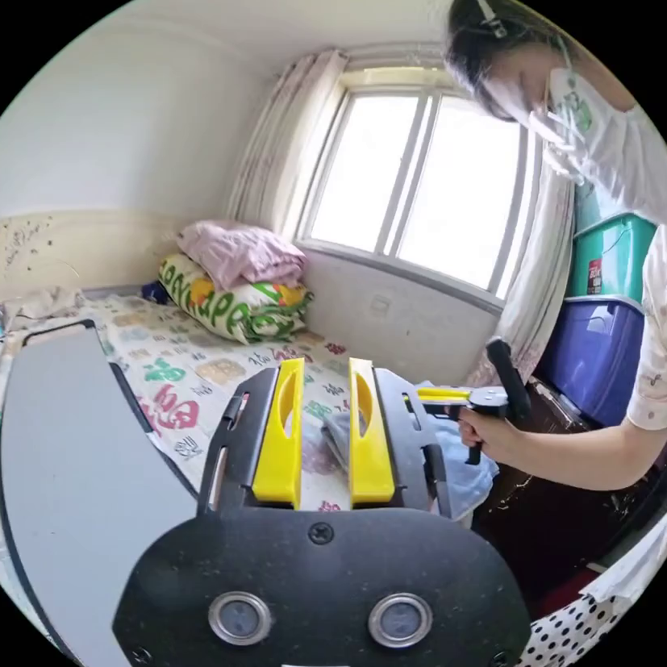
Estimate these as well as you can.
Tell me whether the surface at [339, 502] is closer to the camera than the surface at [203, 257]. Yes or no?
Yes

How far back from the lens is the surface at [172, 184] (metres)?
Approximately 1.38 m

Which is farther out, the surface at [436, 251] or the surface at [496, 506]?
The surface at [436, 251]

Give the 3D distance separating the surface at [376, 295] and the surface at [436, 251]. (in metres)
Approximately 0.52 m

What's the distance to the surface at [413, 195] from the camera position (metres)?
Approximately 1.31 m

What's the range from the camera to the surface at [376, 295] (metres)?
Approximately 1.32 m

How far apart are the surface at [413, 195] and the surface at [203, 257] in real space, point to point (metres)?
Approximately 1.36 m

